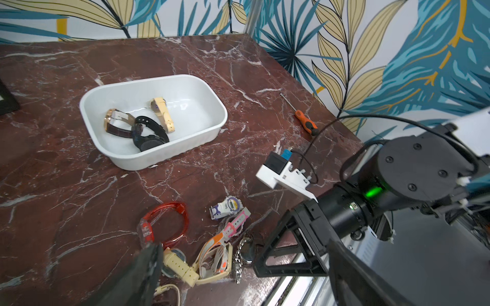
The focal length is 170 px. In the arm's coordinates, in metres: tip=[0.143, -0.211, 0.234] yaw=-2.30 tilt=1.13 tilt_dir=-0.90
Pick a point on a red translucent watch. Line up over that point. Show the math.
Red translucent watch: pixel (145, 231)
Spot straight below the gripper: (198, 271)
Offset right in the picture ≈ -0.081 m
Offset up in the picture ≈ 0.046 m
Picture right, in the arm's axes = (cos(yaw), sin(yaw)) = (cos(-2.30), sin(-2.30)) = (-0.666, -0.746)
Picture up, in the arm's axes = (-sin(yaw), cos(yaw)) = (0.746, -0.666)
Move = offset right * picture right + offset up * picture up = -0.081 * (-0.666, -0.746) + 0.046 * (0.746, -0.666) = (0.088, 0.030) m
New position = tip + move = (0.143, -0.211) + (0.088, 0.030) = (0.231, -0.181) m
Distance to move = sqrt(0.088^2 + 0.030^2) = 0.093 m
Lined up before moving (within 0.02 m)? 0.093 >= 0.02, so no
